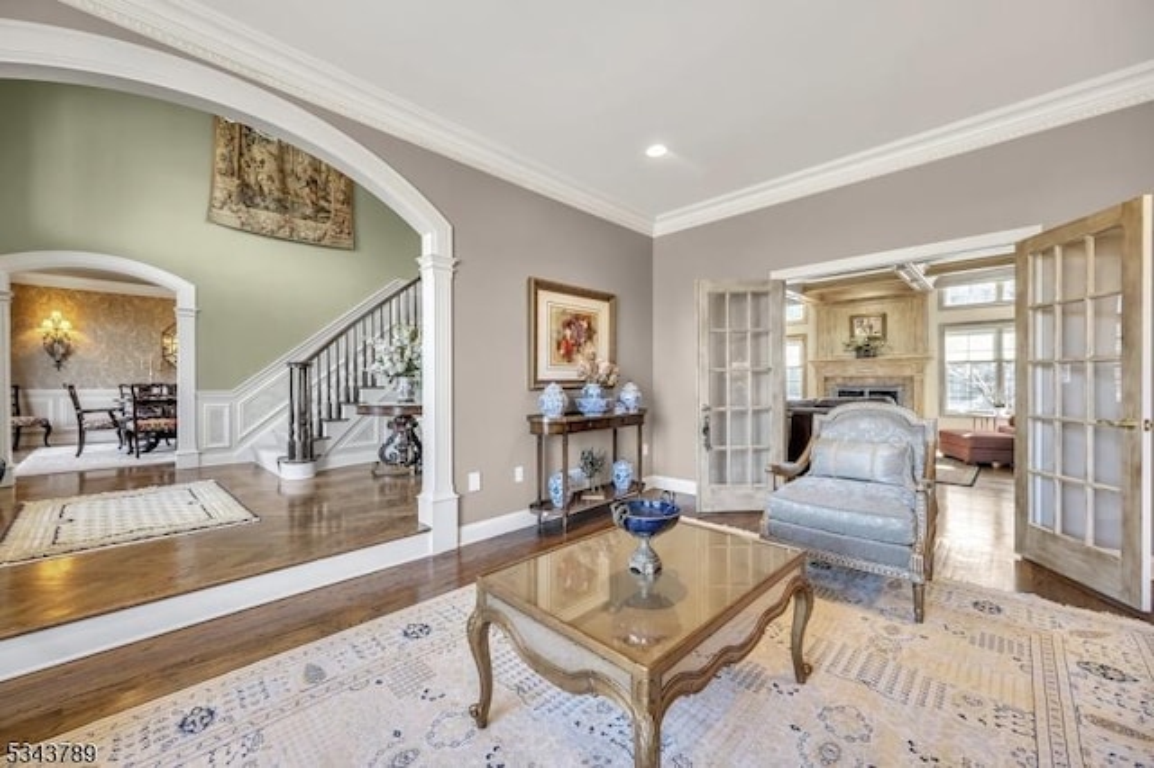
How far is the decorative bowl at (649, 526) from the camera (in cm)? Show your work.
Endpoints: (644, 495), (644, 576)
Real size ≈ 30.3 cm
Size in the image = 576 - 495 = 81 px
Focal length ≈ 470 px
Depth = focal length * real size / size in the image = 470 * 30.3 / 81 = 175.8 cm
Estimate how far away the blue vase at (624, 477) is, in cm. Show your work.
Endpoints: (622, 459), (622, 495)
Real size ≈ 32.6 cm
Size in the image = 495 - 459 = 36 px
Depth = focal length * real size / size in the image = 470 * 32.6 / 36 = 425.6 cm
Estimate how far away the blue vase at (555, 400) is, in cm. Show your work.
Endpoints: (553, 382), (553, 419)
Real size ≈ 29.3 cm
Size in the image = 419 - 382 = 37 px
Depth = focal length * real size / size in the image = 470 * 29.3 / 37 = 372.2 cm
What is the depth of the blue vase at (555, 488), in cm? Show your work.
Endpoints: (555, 472), (556, 509)
Real size ≈ 29.0 cm
Size in the image = sqrt((556 - 555)^2 + (509 - 472)^2) = 37 px
Depth = focal length * real size / size in the image = 470 * 29.0 / 37 = 368.4 cm
